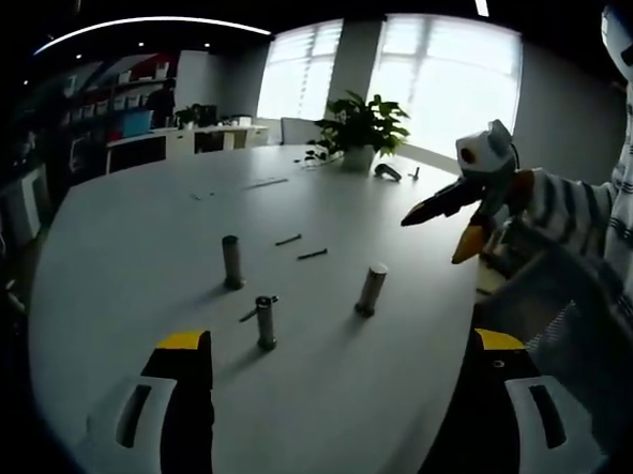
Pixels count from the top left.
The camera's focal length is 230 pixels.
Which is closer to the camera if you compare the surface at [509, 234] and the surface at [418, 152]? The surface at [509, 234]
please estimate depth for the surface at [491, 131] 0.20 m
Give the depth of the surface at [303, 69] relative to the camera. 2.91 m
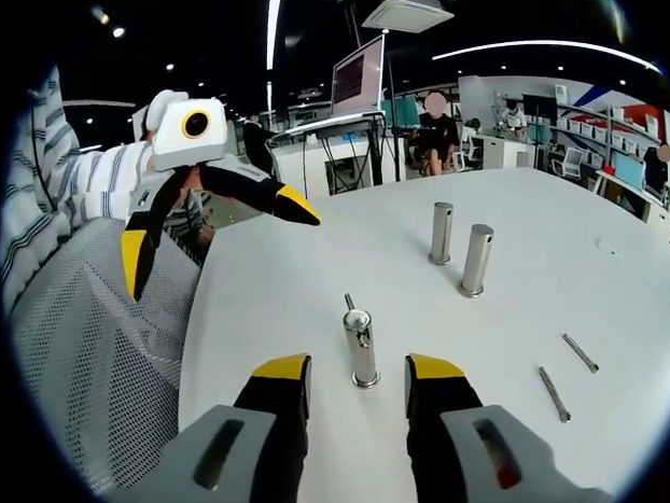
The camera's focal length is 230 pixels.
Which is closer to the camera if you compare the surface at [201, 179] and the surface at [528, 294]? The surface at [528, 294]
please estimate depth for the surface at [472, 88] 3.78 m
Give the depth of the surface at [418, 181] relative to the camera. 0.51 m
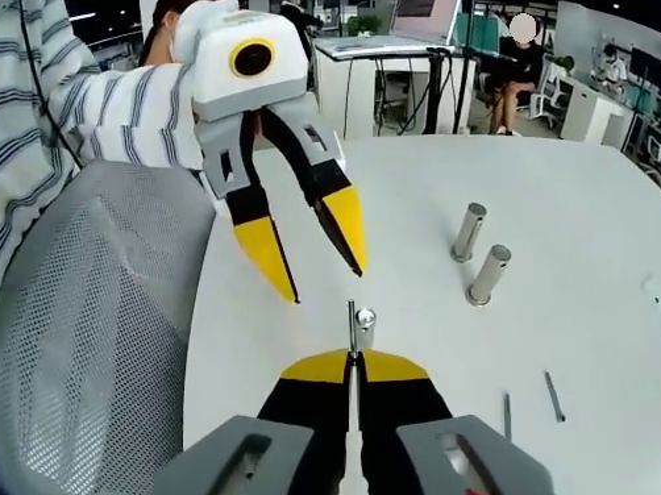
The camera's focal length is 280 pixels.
Which is closer to the camera if you compare the surface at [133, 170] and the surface at [501, 321]? The surface at [501, 321]
please estimate depth for the surface at [250, 342] 0.23 m
Give the depth of the surface at [223, 306] relative to the camera. 0.25 m
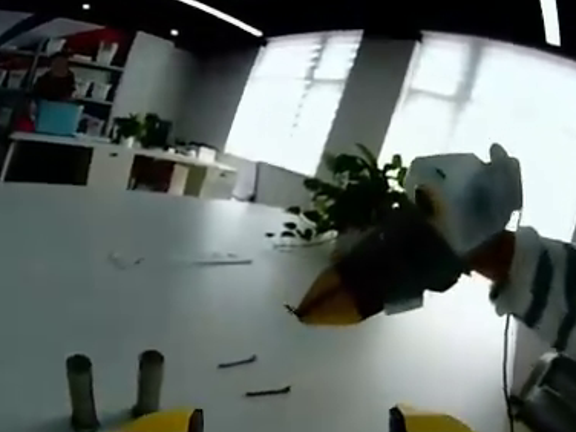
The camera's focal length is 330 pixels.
Which is closer to the camera if you compare the surface at [209, 207] and the surface at [409, 97]? The surface at [209, 207]
please estimate depth for the surface at [91, 146] 2.42 m
Give the depth of the surface at [394, 40] relative to the camera. 2.77 m
